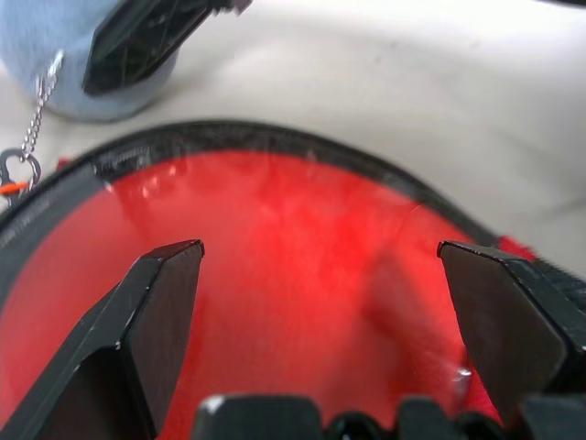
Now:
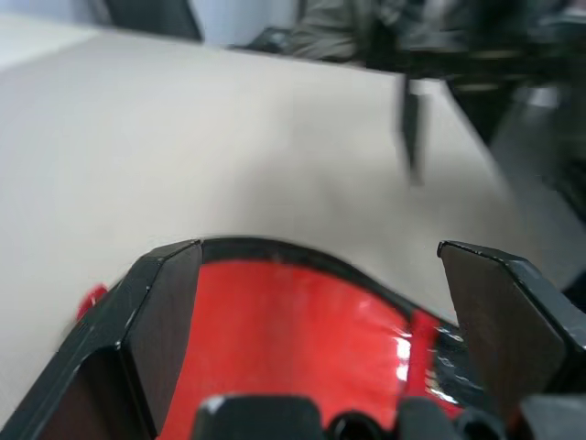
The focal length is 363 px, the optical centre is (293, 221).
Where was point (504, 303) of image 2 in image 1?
on the gripper
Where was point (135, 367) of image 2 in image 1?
on the gripper
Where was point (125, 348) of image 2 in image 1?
on the gripper
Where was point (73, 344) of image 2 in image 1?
on the gripper
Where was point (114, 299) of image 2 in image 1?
on the gripper
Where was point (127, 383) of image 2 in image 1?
on the gripper
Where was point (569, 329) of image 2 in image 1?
on the gripper
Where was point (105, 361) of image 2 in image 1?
on the gripper
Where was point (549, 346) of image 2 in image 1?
on the gripper
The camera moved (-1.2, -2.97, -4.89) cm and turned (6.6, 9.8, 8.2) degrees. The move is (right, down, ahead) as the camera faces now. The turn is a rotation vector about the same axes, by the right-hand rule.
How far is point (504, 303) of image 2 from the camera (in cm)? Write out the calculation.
Match in image 1: it moves with the camera, so can't triangulate
Estimated depth ≈ 7.2 cm
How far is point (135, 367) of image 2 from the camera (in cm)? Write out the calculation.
Match in image 1: it moves with the camera, so can't triangulate
Estimated depth ≈ 6.0 cm
